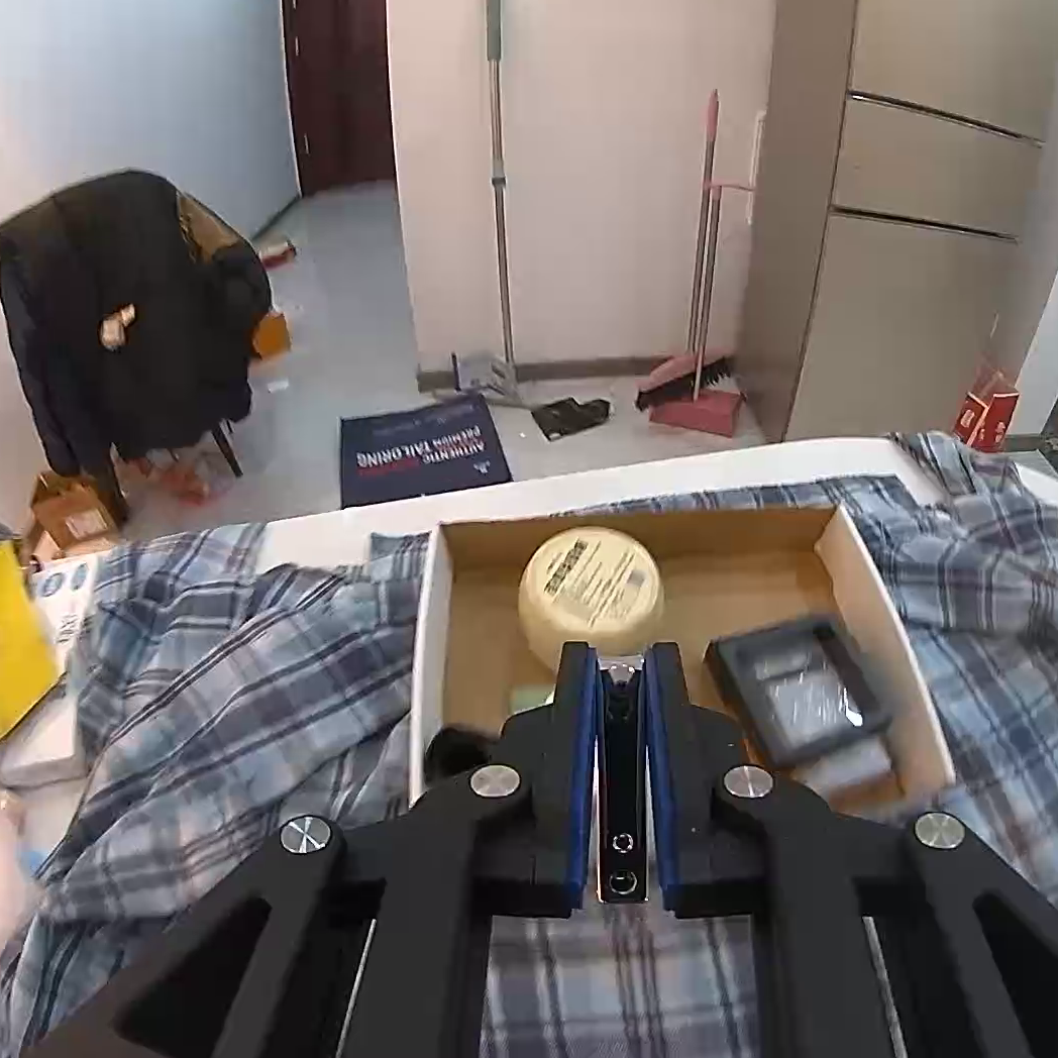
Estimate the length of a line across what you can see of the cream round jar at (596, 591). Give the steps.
True size ≈ 7.1 cm
Endpoints: (517, 609), (660, 578)
Size in the image = √((660 − 517)² + (609 − 578)²) = 146 px
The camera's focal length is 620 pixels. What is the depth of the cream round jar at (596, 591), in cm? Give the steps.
Depth = focal length × true size / size in the image = 620 × 7.1 / 146 = 30.2 cm
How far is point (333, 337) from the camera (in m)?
2.04
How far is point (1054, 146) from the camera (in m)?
1.14
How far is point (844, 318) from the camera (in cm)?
126.3
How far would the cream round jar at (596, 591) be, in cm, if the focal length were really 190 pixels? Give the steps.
Depth = focal length × true size / size in the image = 190 × 7.1 / 146 = 9.2 cm
